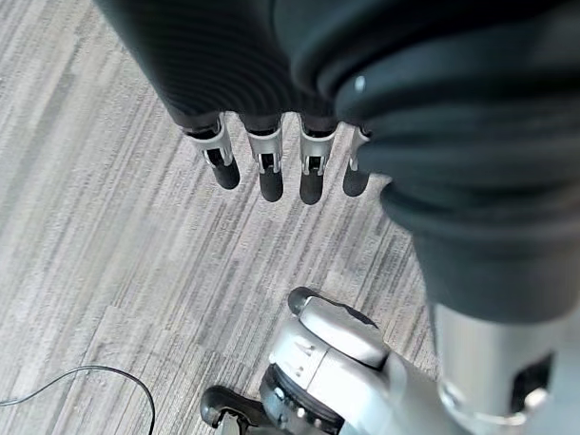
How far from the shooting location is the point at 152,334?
1.942ft

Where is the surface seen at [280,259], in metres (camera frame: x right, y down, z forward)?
(-0.020, 0.084, 0.584)

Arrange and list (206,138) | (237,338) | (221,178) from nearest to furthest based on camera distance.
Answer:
(206,138) → (221,178) → (237,338)

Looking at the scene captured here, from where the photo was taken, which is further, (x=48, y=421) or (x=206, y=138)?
(x=48, y=421)

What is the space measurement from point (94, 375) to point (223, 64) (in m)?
0.737

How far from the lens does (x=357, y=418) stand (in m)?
0.209

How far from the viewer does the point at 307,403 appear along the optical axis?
0.236 metres

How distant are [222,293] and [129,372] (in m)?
0.243

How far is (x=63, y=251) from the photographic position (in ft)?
2.045

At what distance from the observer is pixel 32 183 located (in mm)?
643

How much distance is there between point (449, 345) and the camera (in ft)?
0.251

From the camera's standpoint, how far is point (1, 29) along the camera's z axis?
681 millimetres

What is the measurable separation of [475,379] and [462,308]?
25 millimetres

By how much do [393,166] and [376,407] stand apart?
0.207 metres

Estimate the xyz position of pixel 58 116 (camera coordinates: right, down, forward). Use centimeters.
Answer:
(-48.7, -21.2, 65.1)

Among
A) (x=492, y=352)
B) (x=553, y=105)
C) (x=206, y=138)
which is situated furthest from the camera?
(x=206, y=138)

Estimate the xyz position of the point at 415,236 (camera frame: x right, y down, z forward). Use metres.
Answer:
(0.030, 0.004, 0.069)

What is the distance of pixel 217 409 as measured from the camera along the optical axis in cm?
52.5

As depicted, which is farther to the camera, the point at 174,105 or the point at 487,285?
the point at 174,105

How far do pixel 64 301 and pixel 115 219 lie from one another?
0.198 m

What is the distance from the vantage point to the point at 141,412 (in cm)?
58.0

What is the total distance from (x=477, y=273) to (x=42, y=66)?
89.5cm

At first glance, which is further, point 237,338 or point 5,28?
point 5,28
